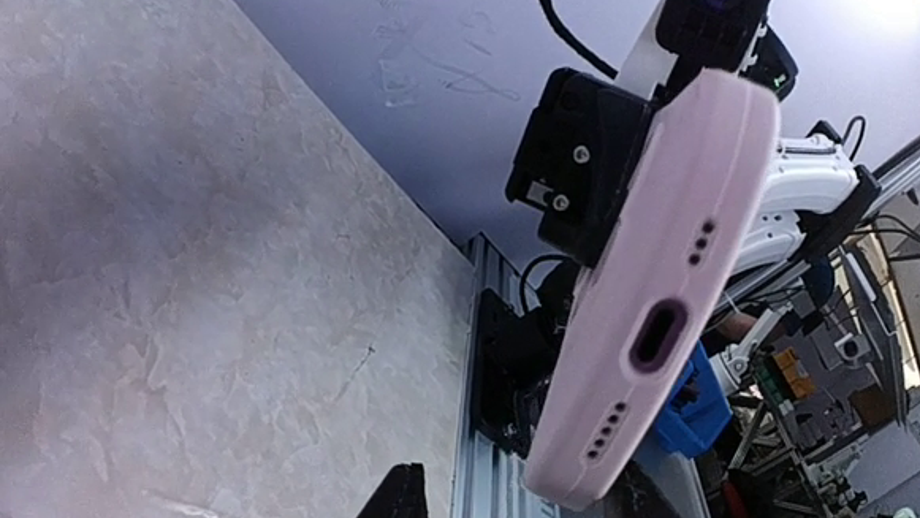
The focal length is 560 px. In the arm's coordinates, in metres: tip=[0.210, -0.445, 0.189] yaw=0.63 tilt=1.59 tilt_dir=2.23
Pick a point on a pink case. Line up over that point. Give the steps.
Pink case: pixel (662, 270)
Spot straight below the gripper: below the image
Offset right in the image ≈ -0.025 m
Offset up in the image ≈ -0.003 m
Image right, in the arm's axes = (cos(yaw), sin(yaw)) = (cos(0.63), sin(0.63)) = (0.808, 0.589)
Image up, in the arm's axes = (-sin(yaw), cos(yaw)) = (-0.589, 0.808)
Move = offset right * image right + offset up * image up = -0.025 * (0.808, 0.589) + (-0.003) * (-0.589, 0.808) = (-0.018, -0.017) m
Target = tip + move = (0.210, -0.445) + (-0.018, -0.017) = (0.192, -0.462) m
Length of the move = sqrt((-0.018)^2 + (-0.017)^2) = 0.025 m
Already lined up (within 0.02 m)? 0.025 >= 0.02, so no
